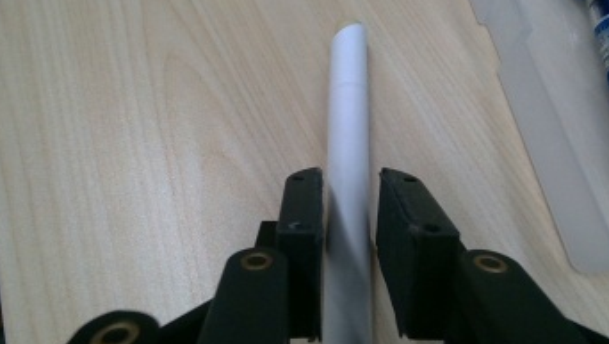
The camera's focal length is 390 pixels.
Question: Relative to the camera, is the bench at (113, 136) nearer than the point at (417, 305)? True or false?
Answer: False

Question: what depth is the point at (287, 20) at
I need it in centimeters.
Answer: 15.0 centimeters

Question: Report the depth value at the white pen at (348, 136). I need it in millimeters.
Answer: 118 millimeters

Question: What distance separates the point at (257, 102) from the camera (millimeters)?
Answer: 136 millimeters

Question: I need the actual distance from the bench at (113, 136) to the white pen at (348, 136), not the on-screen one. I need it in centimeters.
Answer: 7.9 centimeters

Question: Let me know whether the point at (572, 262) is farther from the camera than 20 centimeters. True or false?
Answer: False

